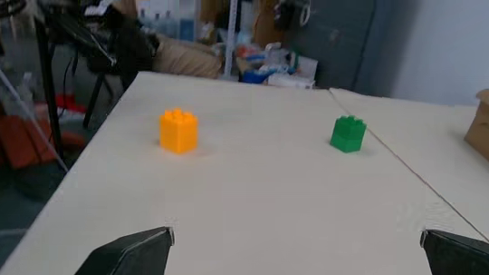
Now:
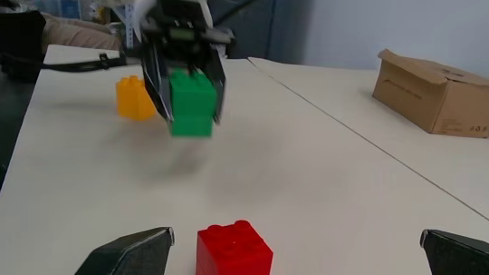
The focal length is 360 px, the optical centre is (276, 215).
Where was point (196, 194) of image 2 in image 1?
[219, 260]
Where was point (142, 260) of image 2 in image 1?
on the gripper
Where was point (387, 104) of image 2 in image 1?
[480, 153]
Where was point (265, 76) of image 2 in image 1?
[343, 111]
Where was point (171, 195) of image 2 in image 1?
[191, 258]
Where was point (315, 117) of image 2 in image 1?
[388, 165]
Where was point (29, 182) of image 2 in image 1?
[55, 226]
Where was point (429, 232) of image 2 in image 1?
on the gripper
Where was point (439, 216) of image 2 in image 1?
out of view
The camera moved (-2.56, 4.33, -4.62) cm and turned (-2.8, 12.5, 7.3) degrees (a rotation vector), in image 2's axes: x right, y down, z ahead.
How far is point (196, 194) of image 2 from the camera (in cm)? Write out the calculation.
Same point in image 1: (219, 260)
Lens distortion: small
Without the rotation = (219, 260) rotated by (2.8, -12.5, -7.3) degrees = (141, 257)
Parallax in y = 257 - 194 = 63 px
Pixels from centre = 257 - 215 = 42 px
Depth = (focal length × move down - pixels from centre × move ahead) / parallax = (360 × 4.33 - 42 × (-4.62)) / 63 = (1558.8 - (-194.04)) / 63 = 1752.84 / 63 = 27.8 cm
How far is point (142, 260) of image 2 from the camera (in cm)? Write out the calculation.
Same point in image 1: it moves with the camera, so can't triangulate
Depth by eye ≈ 7.9 cm
